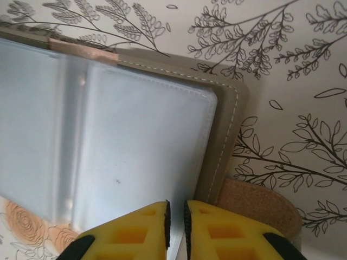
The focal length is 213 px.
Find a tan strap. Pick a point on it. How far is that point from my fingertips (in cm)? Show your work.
Where the fingertips would meet: pixel (177, 210), depth ≈ 9.3 cm
Tan strap: pixel (255, 203), depth ≈ 8.9 cm
Forward = object depth - fingertip depth = 8.9 - 9.3 = -0.4 cm
Right of the fingertips ≈ 3.3 cm
Down from the fingertips ≈ -0.4 cm
Distance = √(forward² + right² + down²) = √((-0.4)² + 3.3² + (-0.4)²) = 3.3 cm
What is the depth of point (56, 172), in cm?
11.5
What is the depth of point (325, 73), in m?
0.074
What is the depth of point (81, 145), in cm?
10.9
